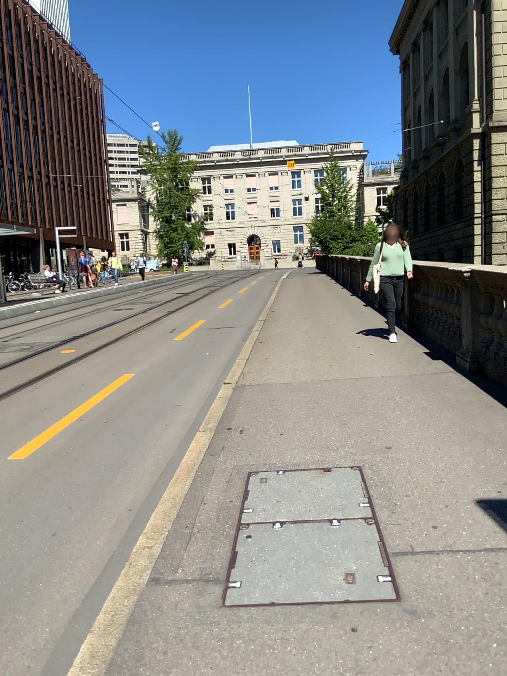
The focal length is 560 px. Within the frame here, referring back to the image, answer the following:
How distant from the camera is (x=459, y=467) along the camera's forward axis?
3.44m

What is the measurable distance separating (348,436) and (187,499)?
1.37 metres

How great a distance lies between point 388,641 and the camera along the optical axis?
6.51ft

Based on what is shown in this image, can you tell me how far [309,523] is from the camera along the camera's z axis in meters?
2.89

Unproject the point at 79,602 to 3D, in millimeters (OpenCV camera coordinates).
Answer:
(-784, 1190, 2514)

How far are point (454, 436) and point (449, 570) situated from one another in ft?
5.91

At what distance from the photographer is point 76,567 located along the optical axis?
2.82 m

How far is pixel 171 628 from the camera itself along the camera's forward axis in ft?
7.04

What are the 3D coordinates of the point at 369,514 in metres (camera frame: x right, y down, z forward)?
(0.60, 0.93, 2.91)

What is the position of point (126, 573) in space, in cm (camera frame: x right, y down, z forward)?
(-59, 109, 259)

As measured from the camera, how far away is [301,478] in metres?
3.45

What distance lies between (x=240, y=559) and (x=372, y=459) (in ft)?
4.51

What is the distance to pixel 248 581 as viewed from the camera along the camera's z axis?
242 centimetres

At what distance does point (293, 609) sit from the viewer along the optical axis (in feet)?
7.23

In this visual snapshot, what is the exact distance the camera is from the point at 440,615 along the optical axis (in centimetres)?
210
